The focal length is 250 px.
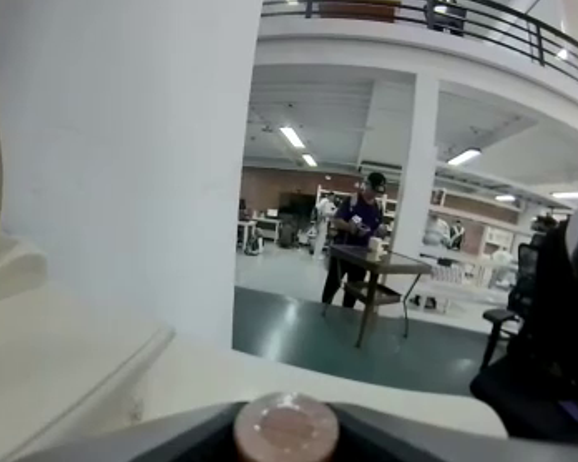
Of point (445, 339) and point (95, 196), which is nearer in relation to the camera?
point (95, 196)

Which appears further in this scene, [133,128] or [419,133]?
[419,133]

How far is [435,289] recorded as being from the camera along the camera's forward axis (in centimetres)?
241.3

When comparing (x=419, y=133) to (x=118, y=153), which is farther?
(x=419, y=133)

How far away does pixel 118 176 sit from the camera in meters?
0.300

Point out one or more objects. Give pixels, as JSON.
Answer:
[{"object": "black office chair", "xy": [572, 338]}, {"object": "white dressing table", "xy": [196, 384]}]

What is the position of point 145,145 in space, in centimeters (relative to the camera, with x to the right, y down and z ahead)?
(-21.1, -13.5, 34.5)

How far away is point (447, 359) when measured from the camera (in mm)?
1441

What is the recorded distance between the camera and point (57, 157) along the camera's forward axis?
0.208 metres

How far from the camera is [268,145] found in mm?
3795

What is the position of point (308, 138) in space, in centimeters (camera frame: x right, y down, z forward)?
(28.5, -138.0, 373.9)

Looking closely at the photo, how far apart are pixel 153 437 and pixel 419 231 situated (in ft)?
7.156

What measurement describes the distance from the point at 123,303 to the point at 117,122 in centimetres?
25.1

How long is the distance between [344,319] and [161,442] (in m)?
2.060

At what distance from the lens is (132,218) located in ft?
1.080

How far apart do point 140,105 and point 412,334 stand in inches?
83.42

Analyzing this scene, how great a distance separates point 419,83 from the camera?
1930 mm

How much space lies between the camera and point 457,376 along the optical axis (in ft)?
4.155
